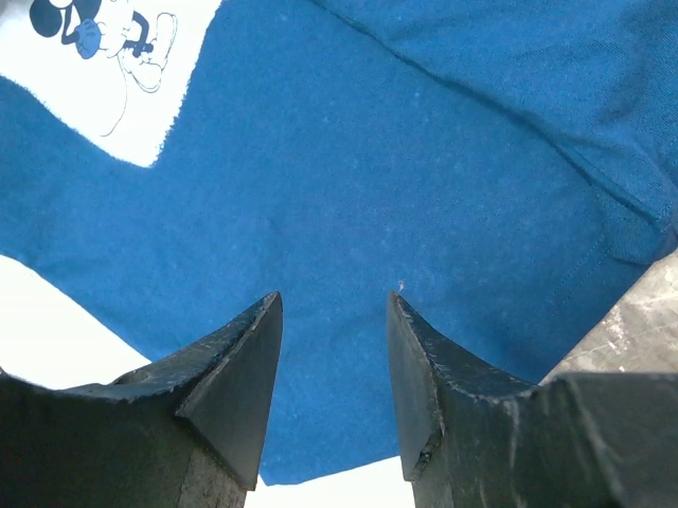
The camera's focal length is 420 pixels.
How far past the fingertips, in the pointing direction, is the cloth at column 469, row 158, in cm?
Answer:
9.0
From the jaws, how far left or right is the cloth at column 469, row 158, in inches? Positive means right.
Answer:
2.6
